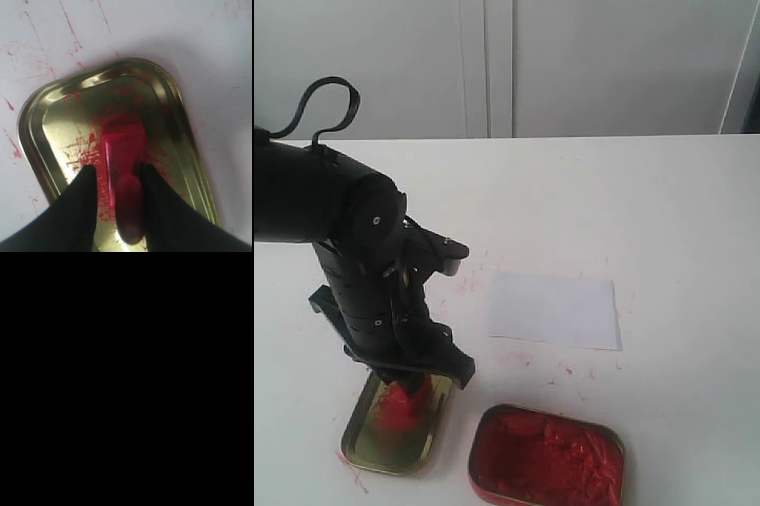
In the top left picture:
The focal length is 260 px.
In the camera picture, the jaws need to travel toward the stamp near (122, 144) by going up.
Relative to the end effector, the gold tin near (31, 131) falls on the left.
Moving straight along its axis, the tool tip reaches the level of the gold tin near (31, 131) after 27 mm.
